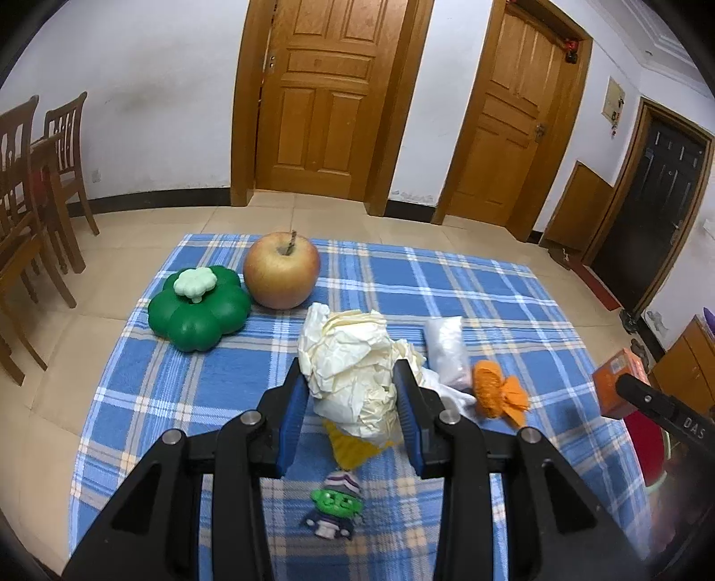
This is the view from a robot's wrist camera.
Relative to the camera, the surface at x=529, y=416 sits at a depth of 19.6 cm.
Relative to the camera, the surface at x=338, y=261 sits at a depth of 32.2 cm.
Relative to the camera, the surface at x=330, y=171 sits at a depth of 172.6 cm.
Relative to the camera, the surface at x=544, y=172 sits at a depth of 165.3 cm.
Relative to the camera, the surface at x=173, y=125 sits at a depth of 111.3 cm.
Relative to the camera, the surface at x=486, y=414 sits at a depth of 17.5 cm.
As the crow flies, the surface at x=544, y=172 to the surface at x=330, y=171 is 169.7 cm.
